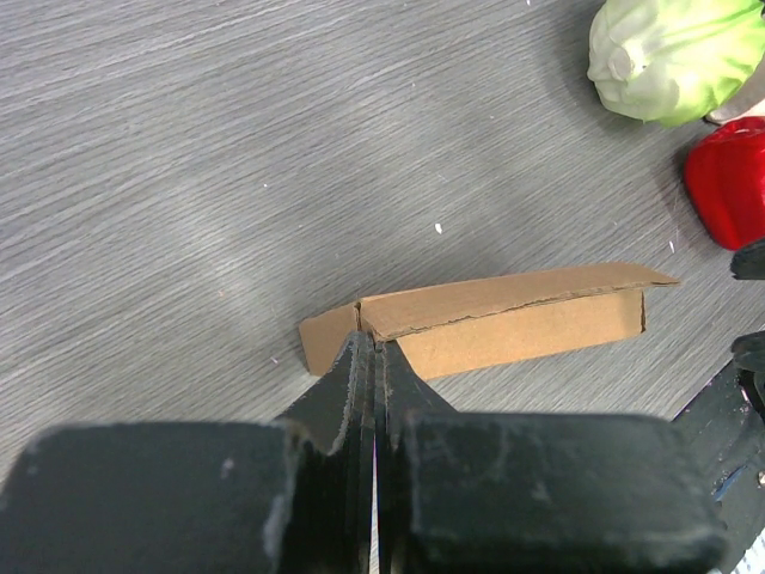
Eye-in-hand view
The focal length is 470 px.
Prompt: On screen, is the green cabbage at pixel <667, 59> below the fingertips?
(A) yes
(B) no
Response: B

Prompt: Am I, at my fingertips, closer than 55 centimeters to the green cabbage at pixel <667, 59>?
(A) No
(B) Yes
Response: B

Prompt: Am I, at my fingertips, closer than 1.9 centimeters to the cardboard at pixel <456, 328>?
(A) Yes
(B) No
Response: B

